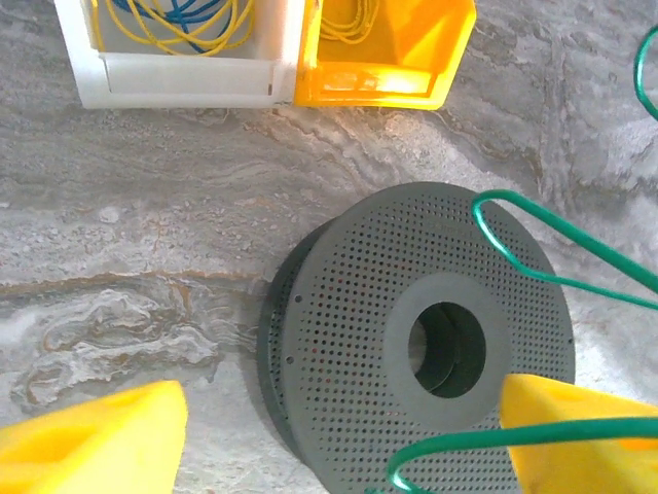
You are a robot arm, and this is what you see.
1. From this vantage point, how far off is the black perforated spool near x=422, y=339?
Approximately 0.300 meters.
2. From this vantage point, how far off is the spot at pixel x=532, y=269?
Approximately 0.264 meters.
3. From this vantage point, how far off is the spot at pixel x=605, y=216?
Approximately 0.401 meters.
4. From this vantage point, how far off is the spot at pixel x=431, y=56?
Approximately 0.298 meters.
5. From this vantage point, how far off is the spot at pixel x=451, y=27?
Approximately 0.278 meters.
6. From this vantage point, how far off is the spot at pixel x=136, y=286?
Approximately 0.238 meters.
